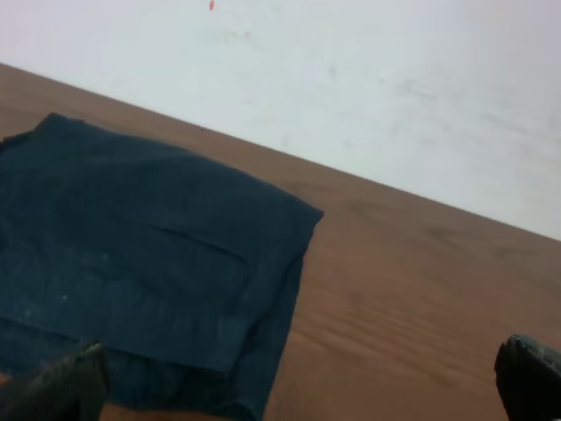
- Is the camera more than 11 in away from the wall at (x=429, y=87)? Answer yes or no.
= yes
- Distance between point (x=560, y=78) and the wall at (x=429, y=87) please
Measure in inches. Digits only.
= 6.4
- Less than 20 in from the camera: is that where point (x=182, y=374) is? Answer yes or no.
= yes
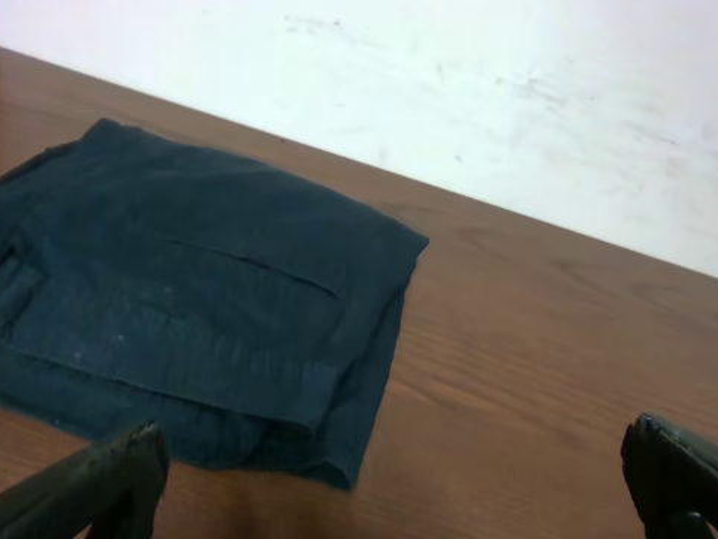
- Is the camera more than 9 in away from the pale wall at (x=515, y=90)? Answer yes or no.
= yes
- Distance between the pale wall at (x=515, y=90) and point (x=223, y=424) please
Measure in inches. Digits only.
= 17.7
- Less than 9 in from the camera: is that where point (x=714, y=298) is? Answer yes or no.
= no
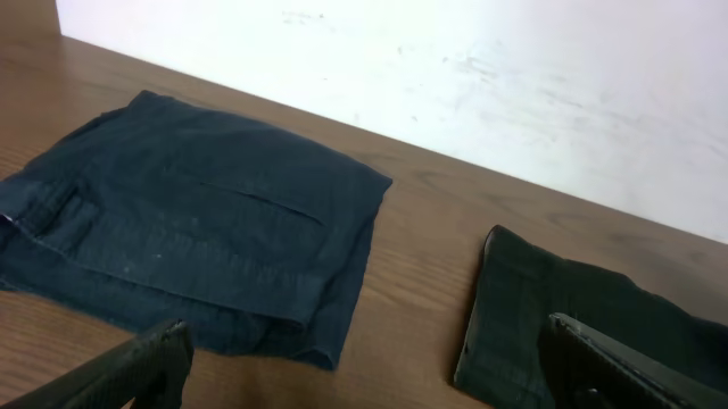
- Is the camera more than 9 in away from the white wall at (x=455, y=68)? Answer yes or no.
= yes
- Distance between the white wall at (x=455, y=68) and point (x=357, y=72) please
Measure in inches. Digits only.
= 5.6
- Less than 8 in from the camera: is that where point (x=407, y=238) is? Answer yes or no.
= no
